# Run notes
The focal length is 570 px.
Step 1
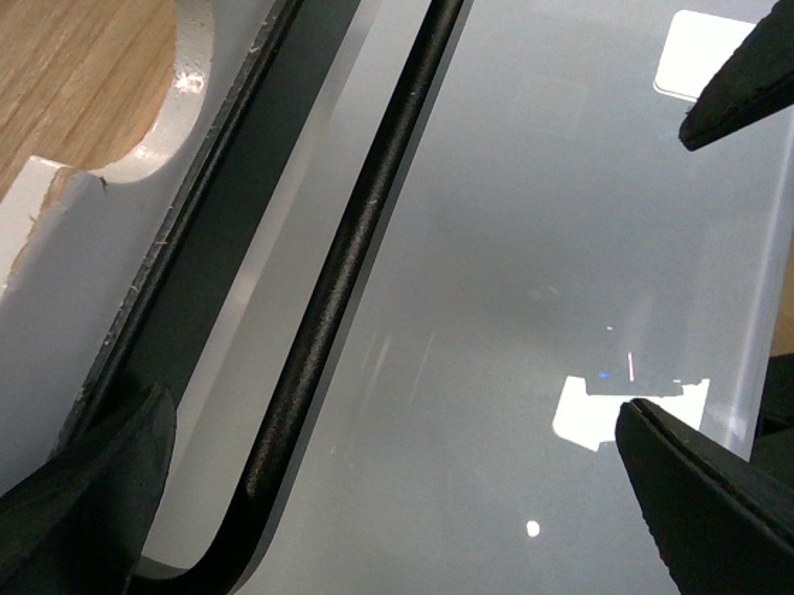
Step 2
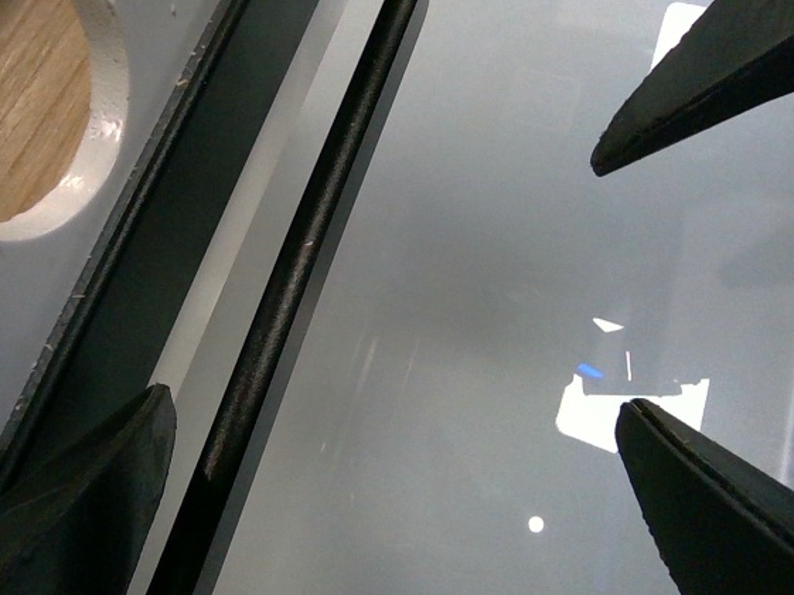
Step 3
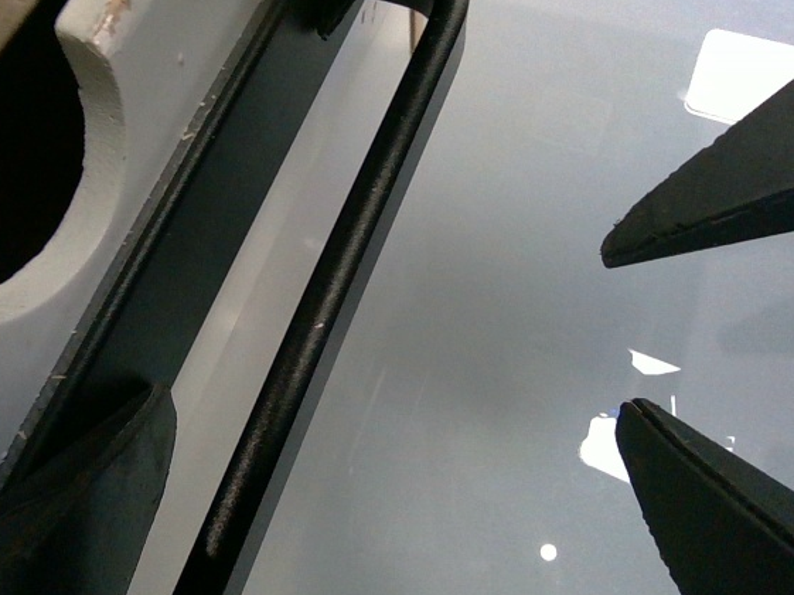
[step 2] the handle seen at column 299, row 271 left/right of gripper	left
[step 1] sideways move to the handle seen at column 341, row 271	left 9 millimetres
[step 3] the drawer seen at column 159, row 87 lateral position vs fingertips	left 36 millimetres
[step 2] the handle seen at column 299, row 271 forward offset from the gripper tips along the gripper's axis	7 millimetres
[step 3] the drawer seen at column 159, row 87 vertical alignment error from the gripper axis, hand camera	up 54 millimetres
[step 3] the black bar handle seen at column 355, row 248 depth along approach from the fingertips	6 millimetres
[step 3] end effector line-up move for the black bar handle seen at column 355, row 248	left 6 millimetres and up 30 millimetres
